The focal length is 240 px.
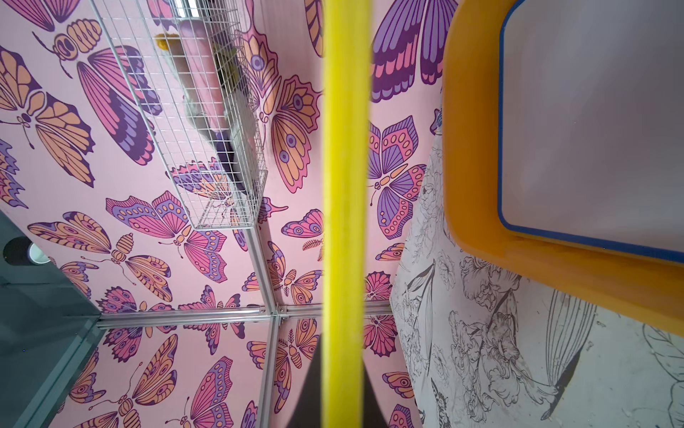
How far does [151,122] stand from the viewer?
43.8 centimetres

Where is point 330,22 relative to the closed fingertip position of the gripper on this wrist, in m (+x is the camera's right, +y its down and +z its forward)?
(-0.002, -0.085, -0.048)

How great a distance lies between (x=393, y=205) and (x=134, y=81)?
540mm

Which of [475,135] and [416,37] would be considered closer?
[475,135]

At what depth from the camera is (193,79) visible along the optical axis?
23.7cm

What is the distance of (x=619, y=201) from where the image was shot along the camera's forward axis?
17.0cm

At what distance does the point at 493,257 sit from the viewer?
214mm

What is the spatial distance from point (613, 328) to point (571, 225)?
0.078 meters

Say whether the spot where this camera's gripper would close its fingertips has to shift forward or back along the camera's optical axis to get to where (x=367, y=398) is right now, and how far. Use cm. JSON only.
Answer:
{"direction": "back", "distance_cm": 2.7}

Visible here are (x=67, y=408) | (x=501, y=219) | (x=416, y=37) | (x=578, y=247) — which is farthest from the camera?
(x=67, y=408)

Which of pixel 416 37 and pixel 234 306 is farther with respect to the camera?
pixel 234 306

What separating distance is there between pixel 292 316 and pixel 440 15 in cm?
80.9

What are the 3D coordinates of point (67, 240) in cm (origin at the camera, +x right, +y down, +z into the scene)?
(-66.5, 7.0, 59.4)

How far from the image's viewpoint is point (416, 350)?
1.883 ft

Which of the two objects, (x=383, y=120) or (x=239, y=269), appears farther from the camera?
(x=239, y=269)

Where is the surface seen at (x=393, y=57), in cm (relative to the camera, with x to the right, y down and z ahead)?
(9.3, -23.2, 39.2)

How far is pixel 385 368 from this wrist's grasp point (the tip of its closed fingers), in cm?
73.8

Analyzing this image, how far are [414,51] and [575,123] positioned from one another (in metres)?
0.265

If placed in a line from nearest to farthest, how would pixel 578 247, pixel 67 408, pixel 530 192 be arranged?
pixel 578 247, pixel 530 192, pixel 67 408

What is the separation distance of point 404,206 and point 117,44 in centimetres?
59.0

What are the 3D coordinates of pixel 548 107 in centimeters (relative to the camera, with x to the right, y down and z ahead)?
(19.5, -8.7, 22.0)

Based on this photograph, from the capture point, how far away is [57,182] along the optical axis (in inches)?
19.78

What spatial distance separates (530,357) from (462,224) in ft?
0.495

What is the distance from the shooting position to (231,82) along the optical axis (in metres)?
0.273

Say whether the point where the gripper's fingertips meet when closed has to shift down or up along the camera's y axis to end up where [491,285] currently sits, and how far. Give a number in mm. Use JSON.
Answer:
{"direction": "down", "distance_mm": 43}

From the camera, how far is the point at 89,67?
38.2 cm

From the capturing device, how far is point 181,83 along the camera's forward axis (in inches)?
9.54
